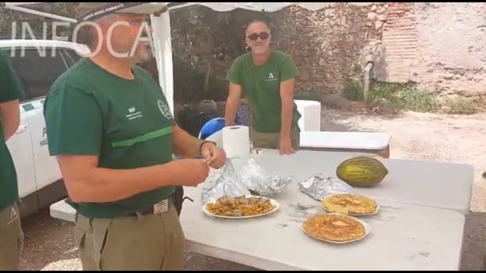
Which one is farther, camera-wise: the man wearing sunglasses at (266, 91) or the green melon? The man wearing sunglasses.
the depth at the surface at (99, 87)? About 2.86 m.
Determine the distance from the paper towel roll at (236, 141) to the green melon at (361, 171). About 0.91 m.
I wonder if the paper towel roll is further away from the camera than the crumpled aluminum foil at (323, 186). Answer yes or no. Yes.
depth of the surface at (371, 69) About 4.47 m.
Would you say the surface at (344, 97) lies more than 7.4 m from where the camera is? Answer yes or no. No.
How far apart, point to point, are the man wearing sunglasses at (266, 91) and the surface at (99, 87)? About 1.81 m.
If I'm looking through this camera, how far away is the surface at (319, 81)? About 4.59 m.
